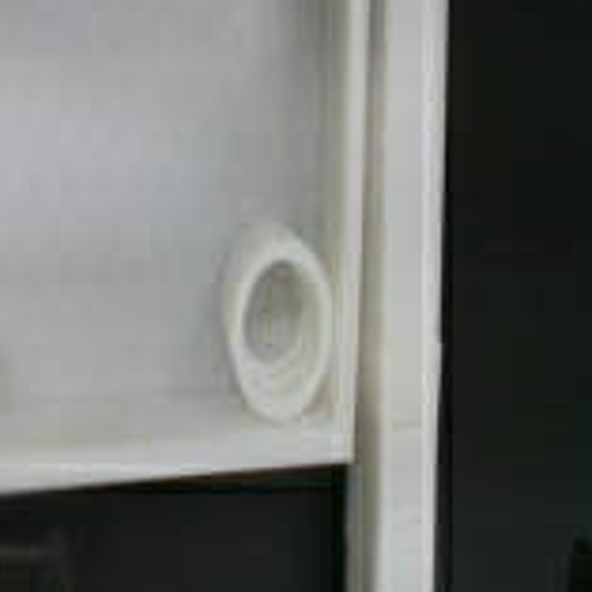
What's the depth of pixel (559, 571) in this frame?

256 millimetres.

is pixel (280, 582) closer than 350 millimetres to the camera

Yes.

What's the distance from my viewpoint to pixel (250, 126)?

202 millimetres.

